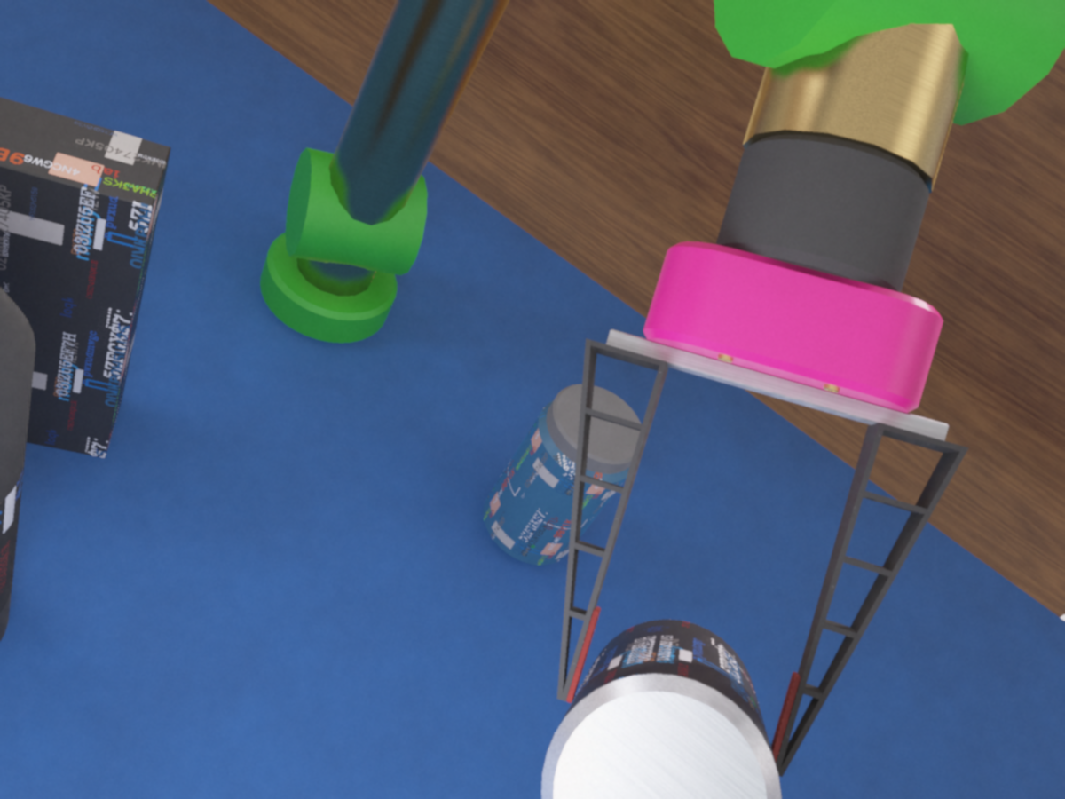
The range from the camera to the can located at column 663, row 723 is 28.4 centimetres.
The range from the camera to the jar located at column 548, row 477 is 71.0 centimetres.
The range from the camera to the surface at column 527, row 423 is 87.5 centimetres.
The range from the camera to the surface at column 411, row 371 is 85.9 centimetres.
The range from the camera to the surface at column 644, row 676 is 28.9 centimetres.
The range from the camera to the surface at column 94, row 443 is 68.1 centimetres.
